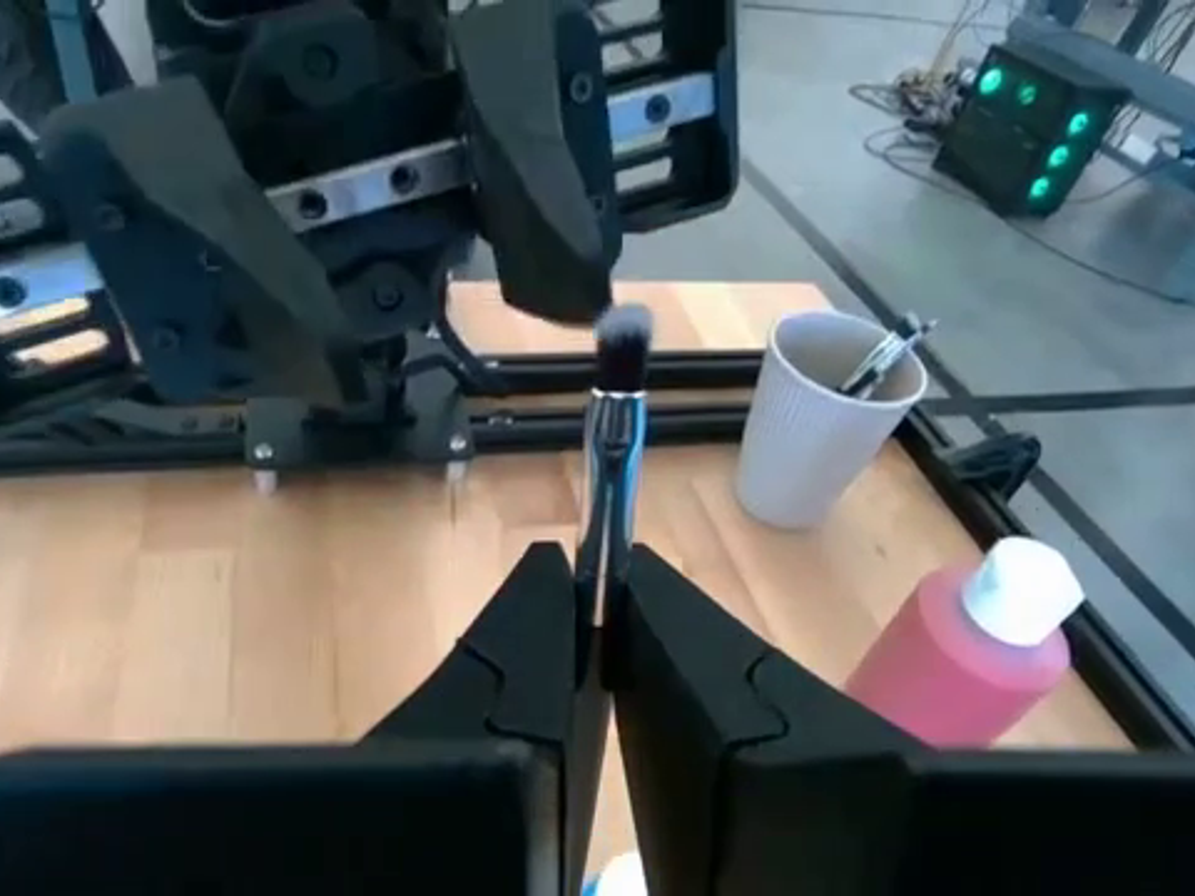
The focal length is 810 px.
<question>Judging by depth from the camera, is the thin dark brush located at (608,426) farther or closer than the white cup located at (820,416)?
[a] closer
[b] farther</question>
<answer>a</answer>
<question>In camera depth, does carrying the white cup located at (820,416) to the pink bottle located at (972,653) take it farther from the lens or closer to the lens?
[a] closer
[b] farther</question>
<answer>a</answer>
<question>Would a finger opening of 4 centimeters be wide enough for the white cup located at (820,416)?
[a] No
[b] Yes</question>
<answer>a</answer>
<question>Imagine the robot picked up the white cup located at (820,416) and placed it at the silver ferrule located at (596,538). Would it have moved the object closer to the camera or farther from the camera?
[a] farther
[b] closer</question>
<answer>b</answer>
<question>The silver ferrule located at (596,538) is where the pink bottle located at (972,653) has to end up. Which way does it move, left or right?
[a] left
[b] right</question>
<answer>a</answer>
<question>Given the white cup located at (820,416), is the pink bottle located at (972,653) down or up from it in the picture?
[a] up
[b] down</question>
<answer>b</answer>
